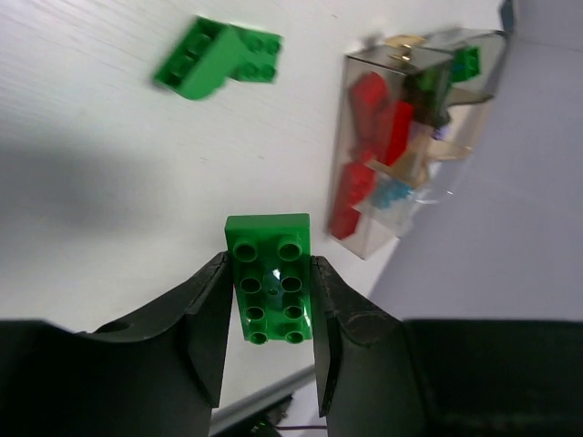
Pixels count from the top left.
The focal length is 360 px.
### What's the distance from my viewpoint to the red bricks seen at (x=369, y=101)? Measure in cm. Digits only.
33.1

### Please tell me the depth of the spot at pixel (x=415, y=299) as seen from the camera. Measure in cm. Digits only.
73.5

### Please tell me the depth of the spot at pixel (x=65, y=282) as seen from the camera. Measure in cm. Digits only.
23.3

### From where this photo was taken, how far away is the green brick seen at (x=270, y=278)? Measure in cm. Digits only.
14.4

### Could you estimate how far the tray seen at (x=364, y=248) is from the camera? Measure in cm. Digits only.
42.8

